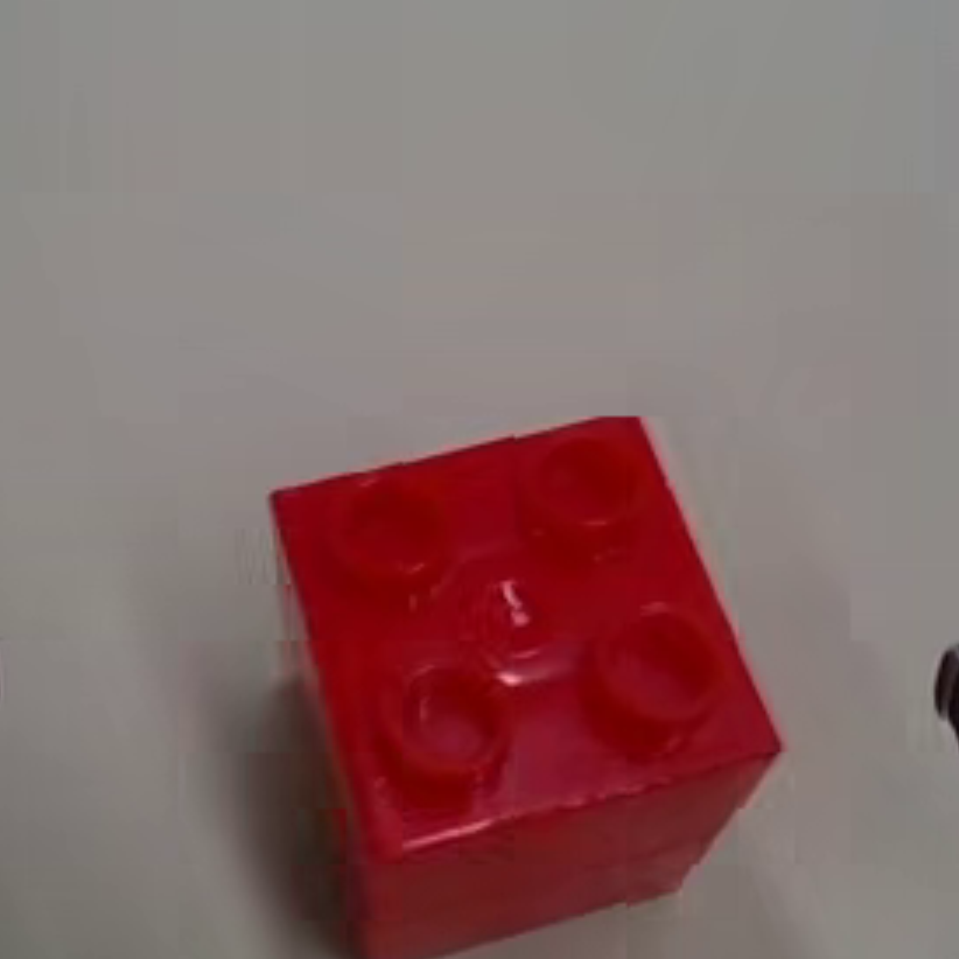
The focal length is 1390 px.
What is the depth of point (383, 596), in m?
0.104
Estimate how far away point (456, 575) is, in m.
0.106
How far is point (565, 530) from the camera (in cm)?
10.5
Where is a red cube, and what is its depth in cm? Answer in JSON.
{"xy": [547, 733], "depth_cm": 10.0}
